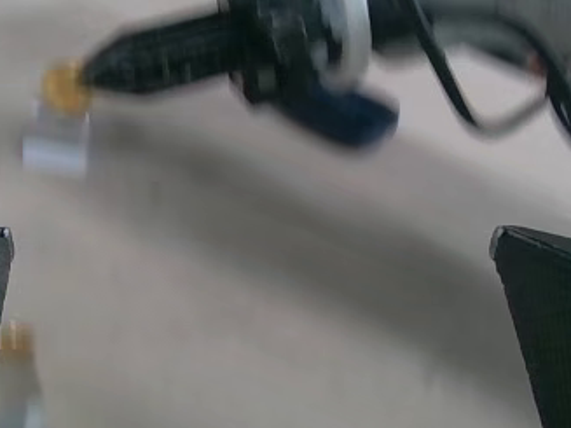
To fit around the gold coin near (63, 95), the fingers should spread 20 millimeters.
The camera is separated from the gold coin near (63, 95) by 302 millimeters.
